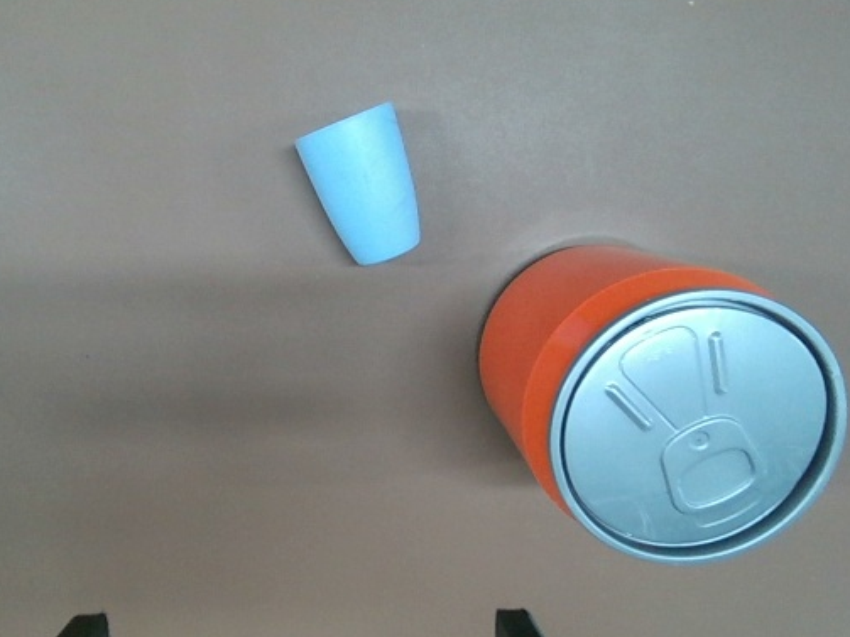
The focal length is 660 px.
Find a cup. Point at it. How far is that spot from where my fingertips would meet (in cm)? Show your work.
Where the fingertips would meet: at (304, 620), depth ≈ 16.4 cm
Cup: at (362, 181), depth ≈ 46.2 cm
Forward = object depth − fingertip depth = 46.2 − 16.4 = 29.8 cm
Right of the fingertips ≈ 2.2 cm
Down from the fingertips ≈ -20.2 cm
Straight-line distance = √(forward² + right² + down²) = √(29.8² + 2.2² + (-20.2)²) = 36.1 cm
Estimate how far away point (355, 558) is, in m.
0.63
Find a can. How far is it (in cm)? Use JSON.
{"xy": [656, 414], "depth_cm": 36.4}
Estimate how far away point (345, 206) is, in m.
0.48
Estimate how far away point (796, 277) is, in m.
0.54
